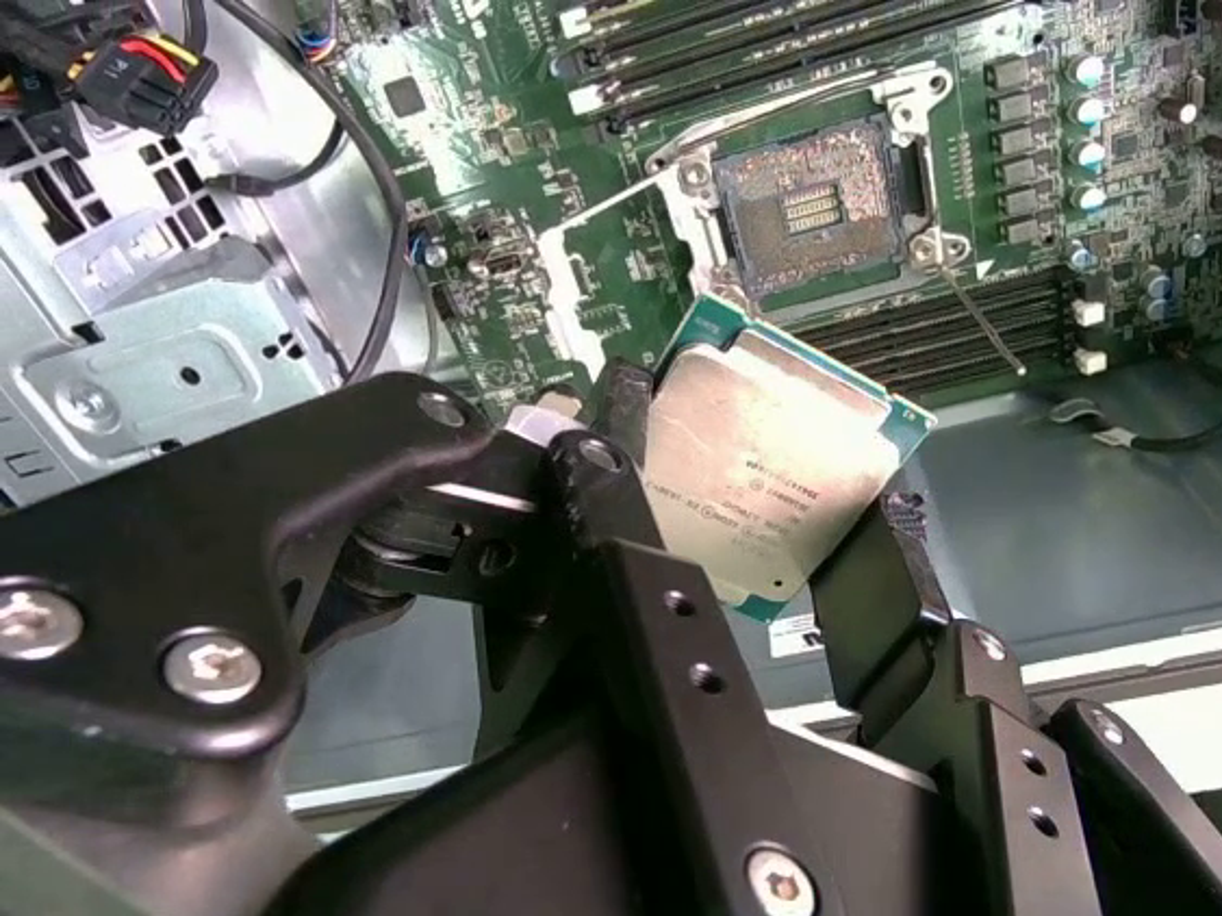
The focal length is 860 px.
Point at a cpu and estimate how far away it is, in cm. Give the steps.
Location: (771, 485)
Opposite edges: (651, 402), (854, 524)
Size in the image = √((854 − 651)² + (524 − 402)²) = 237 px
True size ≈ 4.2 cm
Distance = focal length × true size ÷ size in the image = 860 × 4.2 ÷ 237 = 15.2 cm
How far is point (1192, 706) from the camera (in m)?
0.222
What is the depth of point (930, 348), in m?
0.327
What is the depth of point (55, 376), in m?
0.252
